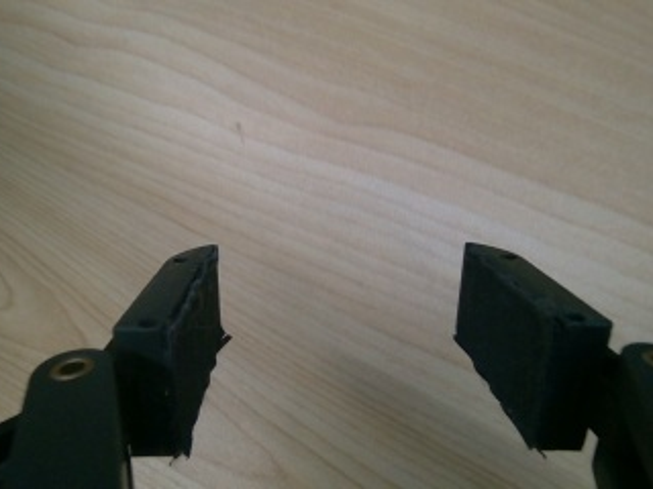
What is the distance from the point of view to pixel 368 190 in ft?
0.548

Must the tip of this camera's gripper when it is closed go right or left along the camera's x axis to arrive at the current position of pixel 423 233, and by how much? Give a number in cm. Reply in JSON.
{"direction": "right", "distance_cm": 3.2}

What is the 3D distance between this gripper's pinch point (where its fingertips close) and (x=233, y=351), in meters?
0.056

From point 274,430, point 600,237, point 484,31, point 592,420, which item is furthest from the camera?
point 484,31

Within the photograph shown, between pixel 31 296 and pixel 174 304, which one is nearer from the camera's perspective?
pixel 174 304

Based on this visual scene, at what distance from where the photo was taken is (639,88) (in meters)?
0.180

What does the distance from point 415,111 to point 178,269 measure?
0.128 metres

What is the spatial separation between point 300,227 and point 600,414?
110 millimetres

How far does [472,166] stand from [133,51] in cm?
15.5

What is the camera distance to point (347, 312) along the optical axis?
150 mm

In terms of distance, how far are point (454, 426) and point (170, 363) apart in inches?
4.01

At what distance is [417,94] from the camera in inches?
7.17

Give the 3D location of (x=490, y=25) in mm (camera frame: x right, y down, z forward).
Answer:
(71, -95, 194)

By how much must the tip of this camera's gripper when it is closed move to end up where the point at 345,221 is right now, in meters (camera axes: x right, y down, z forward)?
(0.004, -0.015, 0.050)

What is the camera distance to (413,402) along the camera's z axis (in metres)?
0.140

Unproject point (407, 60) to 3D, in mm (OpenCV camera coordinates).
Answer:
(34, -78, 189)

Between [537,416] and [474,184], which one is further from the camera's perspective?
[474,184]

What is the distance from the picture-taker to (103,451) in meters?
0.050

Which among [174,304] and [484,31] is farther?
[484,31]

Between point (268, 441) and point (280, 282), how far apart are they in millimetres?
51

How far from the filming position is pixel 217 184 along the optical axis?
0.170 metres

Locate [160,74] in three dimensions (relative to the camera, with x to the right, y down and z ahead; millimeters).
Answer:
(-73, -75, 190)

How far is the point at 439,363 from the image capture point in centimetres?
14.4

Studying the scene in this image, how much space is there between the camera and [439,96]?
7.14 inches

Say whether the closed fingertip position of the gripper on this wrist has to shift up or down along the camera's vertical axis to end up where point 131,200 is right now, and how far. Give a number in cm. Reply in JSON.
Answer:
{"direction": "up", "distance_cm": 2.4}

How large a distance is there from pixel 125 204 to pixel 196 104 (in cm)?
5.2

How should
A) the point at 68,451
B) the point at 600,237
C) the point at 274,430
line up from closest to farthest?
the point at 68,451 → the point at 274,430 → the point at 600,237
